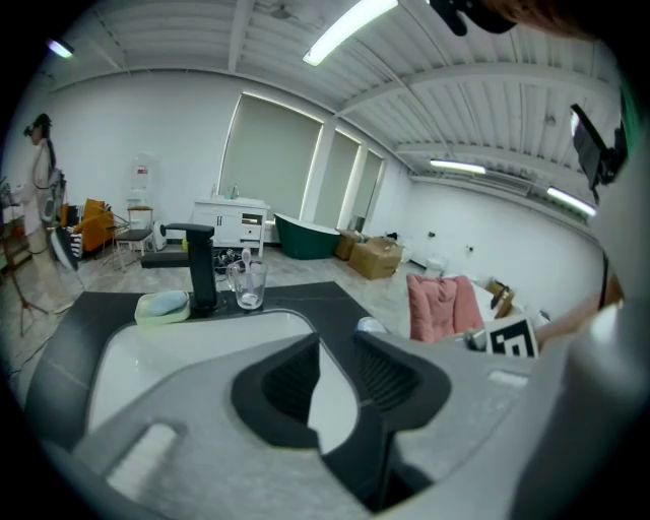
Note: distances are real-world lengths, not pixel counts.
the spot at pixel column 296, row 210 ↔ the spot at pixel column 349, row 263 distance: 4.7 feet
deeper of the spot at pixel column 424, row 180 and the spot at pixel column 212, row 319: The spot at pixel column 424, row 180
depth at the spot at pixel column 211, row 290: 0.9 feet
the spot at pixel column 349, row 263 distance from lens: 9.1 feet
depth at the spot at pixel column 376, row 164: 10.9 feet
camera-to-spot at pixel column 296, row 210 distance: 9.3 feet
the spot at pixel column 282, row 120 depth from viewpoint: 6.5 feet
